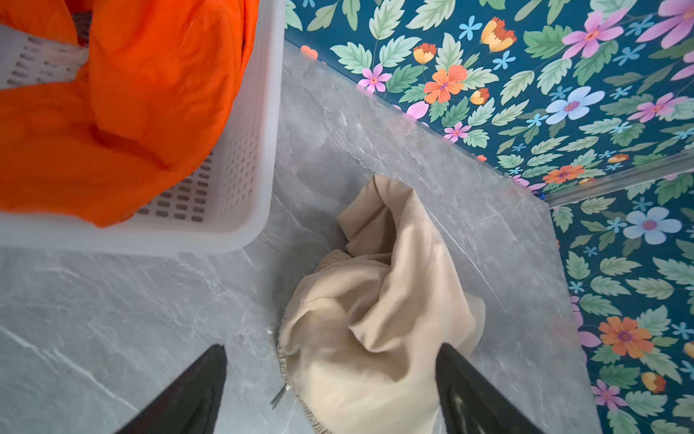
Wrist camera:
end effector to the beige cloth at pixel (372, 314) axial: 8.2 cm
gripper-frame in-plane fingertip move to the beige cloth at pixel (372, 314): right by 3.4 cm; down by 6.5 cm
